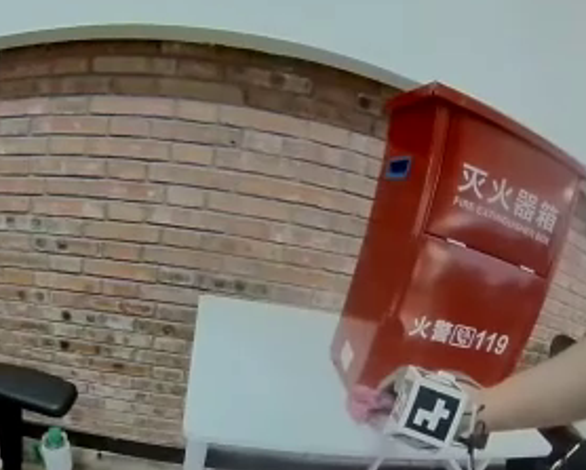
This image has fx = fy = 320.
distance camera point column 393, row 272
approximately 53.8 cm
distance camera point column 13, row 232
approximately 78.1 cm
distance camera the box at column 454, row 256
approximately 52.5 cm
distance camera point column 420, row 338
approximately 53.5 cm
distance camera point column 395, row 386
approximately 47.0 cm
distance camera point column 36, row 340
approximately 83.1 cm
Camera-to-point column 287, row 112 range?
approximately 93.9 cm
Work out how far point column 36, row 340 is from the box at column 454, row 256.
approximately 121.9 cm
